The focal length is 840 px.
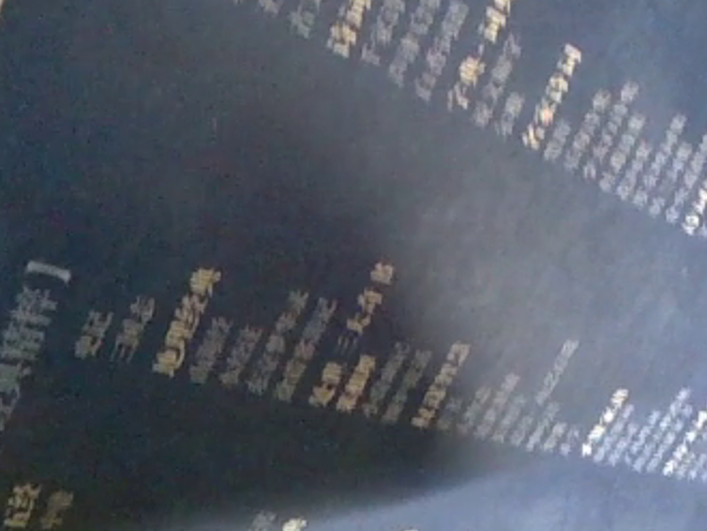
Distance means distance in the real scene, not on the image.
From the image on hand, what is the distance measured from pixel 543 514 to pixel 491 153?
53 millimetres

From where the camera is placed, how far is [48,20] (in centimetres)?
6.6

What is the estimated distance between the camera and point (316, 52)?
2.99 inches

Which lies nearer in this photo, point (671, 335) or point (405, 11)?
point (405, 11)

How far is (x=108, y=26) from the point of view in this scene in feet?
0.223

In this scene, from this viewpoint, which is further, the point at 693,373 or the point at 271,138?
the point at 693,373

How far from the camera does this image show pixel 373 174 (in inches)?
3.25

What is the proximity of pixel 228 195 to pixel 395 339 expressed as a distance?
25mm

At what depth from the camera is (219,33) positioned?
7.2 centimetres

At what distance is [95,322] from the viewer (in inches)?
3.01

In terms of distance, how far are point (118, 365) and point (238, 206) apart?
1.9 cm

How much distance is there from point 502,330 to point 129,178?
0.045m

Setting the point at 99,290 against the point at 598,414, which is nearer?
the point at 99,290

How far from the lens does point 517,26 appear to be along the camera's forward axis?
3.27 inches

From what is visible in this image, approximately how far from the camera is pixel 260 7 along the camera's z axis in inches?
2.86

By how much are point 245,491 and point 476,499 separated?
0.031m

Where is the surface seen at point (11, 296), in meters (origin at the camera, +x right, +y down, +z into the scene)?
(-0.029, 0.003, 0.072)

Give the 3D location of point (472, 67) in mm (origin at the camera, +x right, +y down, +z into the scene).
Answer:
(12, -19, 83)

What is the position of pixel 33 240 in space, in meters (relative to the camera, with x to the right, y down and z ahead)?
(-0.027, -0.002, 0.072)

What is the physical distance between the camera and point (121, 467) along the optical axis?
8.3 centimetres

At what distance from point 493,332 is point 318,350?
2.1 cm
